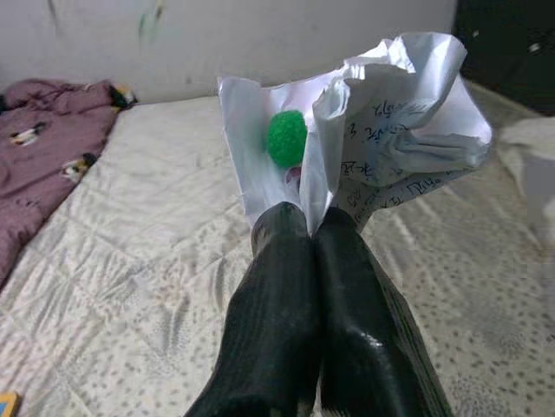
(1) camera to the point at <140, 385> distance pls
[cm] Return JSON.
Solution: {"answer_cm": 45.4}
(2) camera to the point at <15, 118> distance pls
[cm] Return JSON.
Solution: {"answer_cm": 115.3}
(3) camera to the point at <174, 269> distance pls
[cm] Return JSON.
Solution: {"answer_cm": 61.6}
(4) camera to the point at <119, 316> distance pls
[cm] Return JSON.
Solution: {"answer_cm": 54.6}
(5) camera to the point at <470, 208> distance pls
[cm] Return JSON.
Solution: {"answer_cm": 68.6}
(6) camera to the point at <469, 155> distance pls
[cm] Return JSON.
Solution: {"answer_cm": 10.8}
